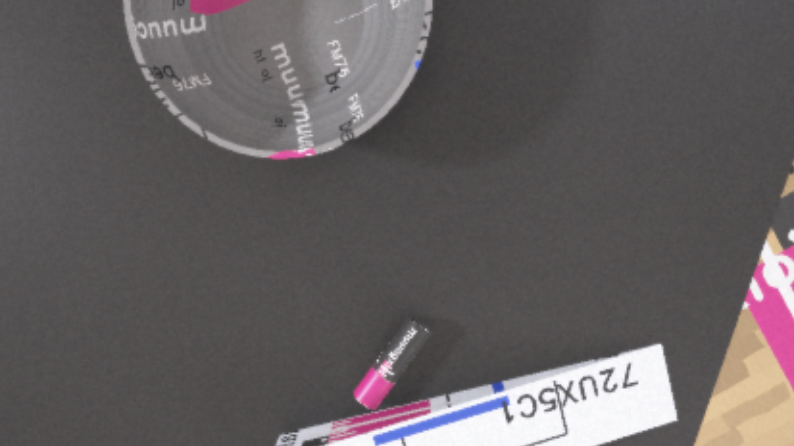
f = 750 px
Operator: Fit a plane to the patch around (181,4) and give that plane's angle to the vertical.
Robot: 38°
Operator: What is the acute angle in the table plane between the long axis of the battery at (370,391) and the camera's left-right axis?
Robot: 55°
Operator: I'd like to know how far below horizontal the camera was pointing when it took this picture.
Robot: 83°
